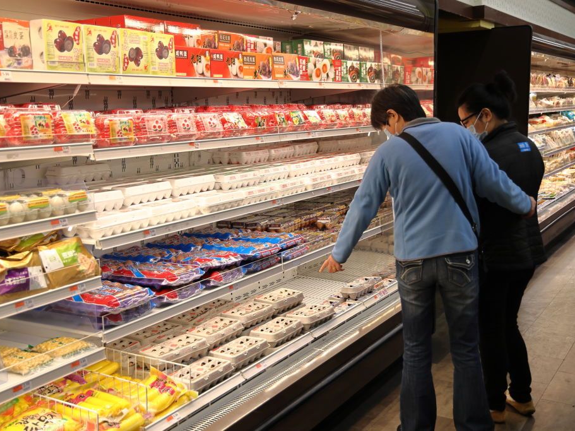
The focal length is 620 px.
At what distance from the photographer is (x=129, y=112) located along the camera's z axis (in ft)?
8.96

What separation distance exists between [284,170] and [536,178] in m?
1.37

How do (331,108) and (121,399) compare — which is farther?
(331,108)

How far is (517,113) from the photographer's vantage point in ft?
17.1

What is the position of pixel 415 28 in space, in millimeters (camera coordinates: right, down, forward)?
(862, -1257, 4189)

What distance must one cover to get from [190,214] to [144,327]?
58 cm

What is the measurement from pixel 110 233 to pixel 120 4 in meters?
1.31

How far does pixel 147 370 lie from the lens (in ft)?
8.91

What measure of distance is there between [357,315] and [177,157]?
1.45 metres

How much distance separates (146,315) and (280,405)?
0.77 meters

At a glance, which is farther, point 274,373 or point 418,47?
point 418,47

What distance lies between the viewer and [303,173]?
151 inches

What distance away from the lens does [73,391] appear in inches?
94.8

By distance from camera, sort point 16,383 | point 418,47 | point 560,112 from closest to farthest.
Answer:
point 16,383
point 418,47
point 560,112

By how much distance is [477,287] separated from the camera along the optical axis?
277cm

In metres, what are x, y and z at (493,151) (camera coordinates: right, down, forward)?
(1.05, -0.33, 3.17)

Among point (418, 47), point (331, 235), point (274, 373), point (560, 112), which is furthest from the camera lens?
point (560, 112)

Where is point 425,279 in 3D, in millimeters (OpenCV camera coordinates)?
(595, 279, 2694)

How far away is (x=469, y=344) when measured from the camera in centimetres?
279

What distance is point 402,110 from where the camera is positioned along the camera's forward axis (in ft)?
9.04

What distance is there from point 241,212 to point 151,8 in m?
1.18

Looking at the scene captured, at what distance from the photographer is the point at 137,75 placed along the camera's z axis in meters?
2.56

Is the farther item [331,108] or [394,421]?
[331,108]
